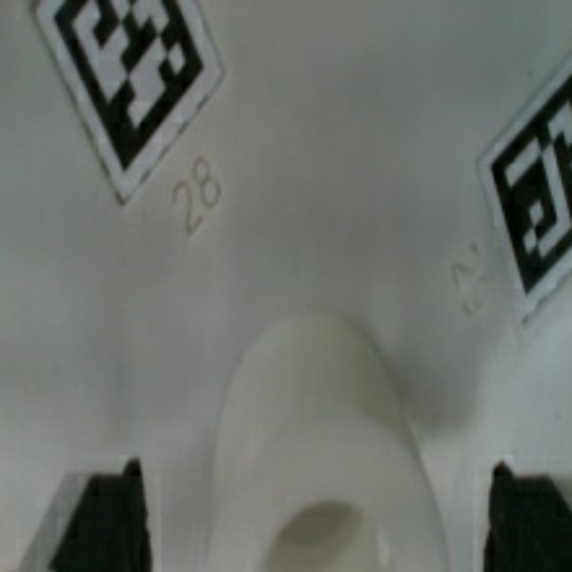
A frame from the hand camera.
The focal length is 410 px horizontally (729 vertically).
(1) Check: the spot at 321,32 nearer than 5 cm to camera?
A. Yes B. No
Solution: B. No
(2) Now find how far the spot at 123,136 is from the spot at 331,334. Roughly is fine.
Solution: 5 cm
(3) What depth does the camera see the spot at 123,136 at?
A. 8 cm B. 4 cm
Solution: A. 8 cm
